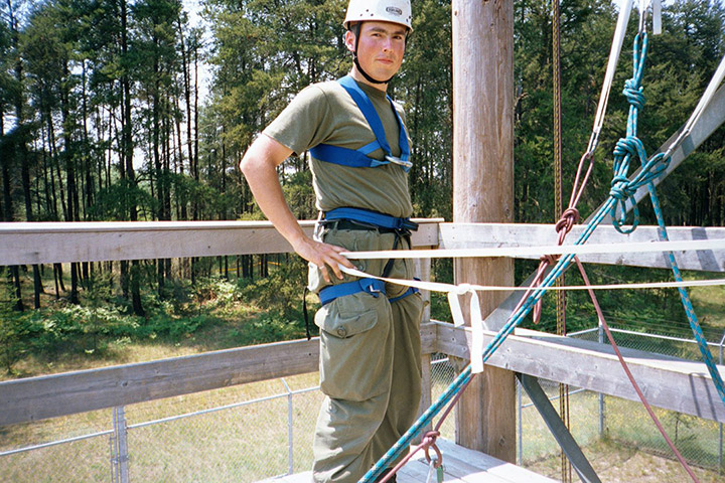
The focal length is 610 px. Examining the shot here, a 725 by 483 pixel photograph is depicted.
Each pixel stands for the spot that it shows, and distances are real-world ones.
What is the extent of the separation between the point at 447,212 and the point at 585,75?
634 cm

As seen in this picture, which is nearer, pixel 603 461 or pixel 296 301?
pixel 603 461

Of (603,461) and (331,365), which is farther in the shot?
(603,461)

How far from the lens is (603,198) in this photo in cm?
1884

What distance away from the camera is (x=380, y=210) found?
1851mm

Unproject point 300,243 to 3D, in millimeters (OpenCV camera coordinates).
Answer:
(-177, 4, 1726)

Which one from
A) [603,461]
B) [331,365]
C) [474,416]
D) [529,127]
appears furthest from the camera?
[529,127]

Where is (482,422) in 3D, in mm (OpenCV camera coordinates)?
(538, 809, 2707)

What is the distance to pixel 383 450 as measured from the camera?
1.92 meters

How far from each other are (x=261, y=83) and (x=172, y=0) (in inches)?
255

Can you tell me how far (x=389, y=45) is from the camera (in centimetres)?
187

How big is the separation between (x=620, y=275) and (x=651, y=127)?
19.7 feet

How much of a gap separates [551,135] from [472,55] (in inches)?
711

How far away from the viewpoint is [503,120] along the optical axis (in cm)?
259

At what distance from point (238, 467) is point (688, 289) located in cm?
1509

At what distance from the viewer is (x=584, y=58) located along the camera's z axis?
64.0 ft

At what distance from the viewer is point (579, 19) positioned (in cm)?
1938

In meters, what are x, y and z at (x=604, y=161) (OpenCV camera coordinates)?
(7.29, -2.41, 18.22)

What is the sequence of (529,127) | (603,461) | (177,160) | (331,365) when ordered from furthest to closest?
(177,160) > (529,127) > (603,461) > (331,365)

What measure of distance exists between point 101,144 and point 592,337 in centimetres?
1680

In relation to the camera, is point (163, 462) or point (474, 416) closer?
point (474, 416)

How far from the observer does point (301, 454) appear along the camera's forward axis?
11164mm

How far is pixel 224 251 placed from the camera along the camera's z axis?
2076mm
